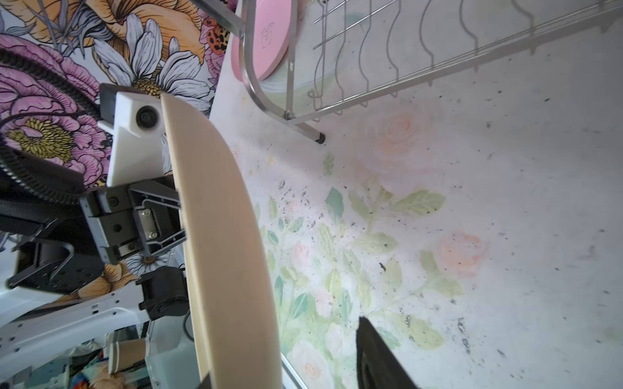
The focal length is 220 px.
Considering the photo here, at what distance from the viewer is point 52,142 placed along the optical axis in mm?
473

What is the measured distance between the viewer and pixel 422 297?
0.808 feet

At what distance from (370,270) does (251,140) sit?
1.142 feet

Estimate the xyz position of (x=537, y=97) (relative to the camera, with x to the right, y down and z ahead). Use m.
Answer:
(0.211, -0.093, 0.199)

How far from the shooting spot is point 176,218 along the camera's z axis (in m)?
0.22

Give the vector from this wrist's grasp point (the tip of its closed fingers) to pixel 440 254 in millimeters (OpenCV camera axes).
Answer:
(149, -1, 143)

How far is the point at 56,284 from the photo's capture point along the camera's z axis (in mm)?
248

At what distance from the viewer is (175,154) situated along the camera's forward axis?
0.256 feet

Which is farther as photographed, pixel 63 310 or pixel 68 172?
pixel 63 310

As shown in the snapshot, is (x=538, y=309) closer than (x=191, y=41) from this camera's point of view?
Yes

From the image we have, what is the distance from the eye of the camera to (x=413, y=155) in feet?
0.86

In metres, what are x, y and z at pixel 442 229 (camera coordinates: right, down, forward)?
(0.150, 0.024, 0.239)

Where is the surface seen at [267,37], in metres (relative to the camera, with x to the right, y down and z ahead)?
(-0.080, -0.333, 0.459)

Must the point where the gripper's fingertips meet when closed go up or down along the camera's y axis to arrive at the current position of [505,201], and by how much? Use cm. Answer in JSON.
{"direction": "up", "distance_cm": 5.5}

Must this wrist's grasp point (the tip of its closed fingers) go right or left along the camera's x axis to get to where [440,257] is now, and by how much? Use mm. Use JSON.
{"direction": "right", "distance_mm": 148}

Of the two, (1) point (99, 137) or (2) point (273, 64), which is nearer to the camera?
(2) point (273, 64)

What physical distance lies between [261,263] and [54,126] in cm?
67.3

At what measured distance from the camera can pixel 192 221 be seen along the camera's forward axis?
0.231 feet

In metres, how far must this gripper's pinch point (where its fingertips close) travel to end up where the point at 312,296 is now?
0.27

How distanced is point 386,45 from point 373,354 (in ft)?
1.13

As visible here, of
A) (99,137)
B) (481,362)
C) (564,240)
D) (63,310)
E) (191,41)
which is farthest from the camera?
(191,41)

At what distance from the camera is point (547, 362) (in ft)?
0.60

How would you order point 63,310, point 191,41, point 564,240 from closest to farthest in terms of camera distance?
point 564,240
point 63,310
point 191,41

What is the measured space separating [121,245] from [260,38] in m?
0.47

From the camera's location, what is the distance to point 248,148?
482 millimetres

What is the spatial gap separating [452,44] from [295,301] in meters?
0.39

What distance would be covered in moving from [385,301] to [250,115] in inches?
16.98
